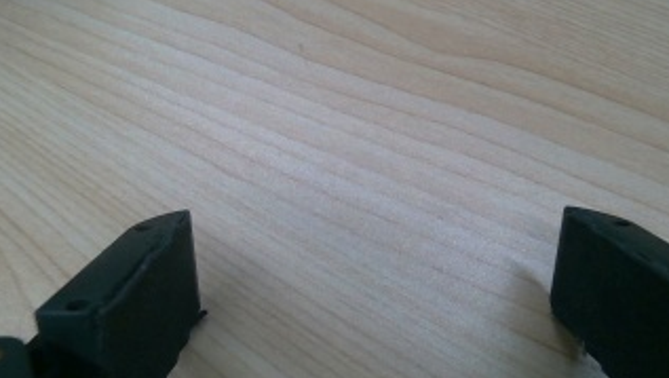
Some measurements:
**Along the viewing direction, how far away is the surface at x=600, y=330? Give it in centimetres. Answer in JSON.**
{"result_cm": 7.5}

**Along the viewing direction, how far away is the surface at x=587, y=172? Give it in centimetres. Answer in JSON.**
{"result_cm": 12.0}

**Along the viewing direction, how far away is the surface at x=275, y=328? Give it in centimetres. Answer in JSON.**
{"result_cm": 10.0}

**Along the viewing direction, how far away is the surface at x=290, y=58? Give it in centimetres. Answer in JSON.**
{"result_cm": 14.1}

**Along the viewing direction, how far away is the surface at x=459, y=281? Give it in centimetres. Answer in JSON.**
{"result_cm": 10.6}

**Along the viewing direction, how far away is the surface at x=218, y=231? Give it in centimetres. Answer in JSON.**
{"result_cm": 11.2}

